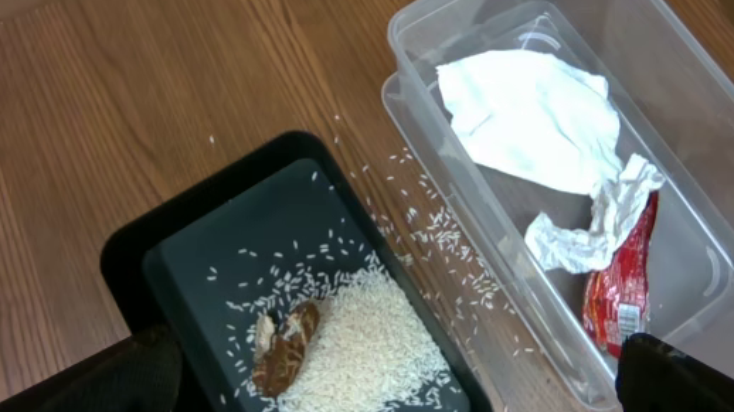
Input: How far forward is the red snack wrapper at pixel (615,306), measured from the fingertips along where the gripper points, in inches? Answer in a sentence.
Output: In the gripper's forward direction, the gap from the tips to the red snack wrapper at pixel (615,306) measures 7.9 in.
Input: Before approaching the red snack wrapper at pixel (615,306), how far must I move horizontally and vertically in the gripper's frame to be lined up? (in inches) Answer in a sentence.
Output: Aligning the claw with the red snack wrapper at pixel (615,306) in the tool frame takes 6.4 in right and 6.2 in down.
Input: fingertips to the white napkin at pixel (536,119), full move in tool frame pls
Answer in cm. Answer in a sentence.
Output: In gripper coordinates, the offset from the fingertips to the white napkin at pixel (536,119) is 11.4 cm right, 4.6 cm down and 30.5 cm forward.
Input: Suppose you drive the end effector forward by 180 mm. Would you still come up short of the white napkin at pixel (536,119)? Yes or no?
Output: yes
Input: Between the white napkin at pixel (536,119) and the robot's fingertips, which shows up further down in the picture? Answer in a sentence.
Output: In the picture, the robot's fingertips appear further down.
